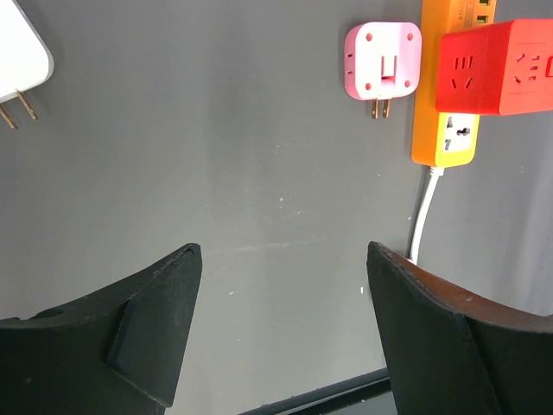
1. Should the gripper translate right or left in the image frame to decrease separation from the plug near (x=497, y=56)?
Right
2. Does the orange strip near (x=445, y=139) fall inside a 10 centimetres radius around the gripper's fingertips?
No
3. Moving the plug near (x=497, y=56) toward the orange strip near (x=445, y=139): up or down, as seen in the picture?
Down
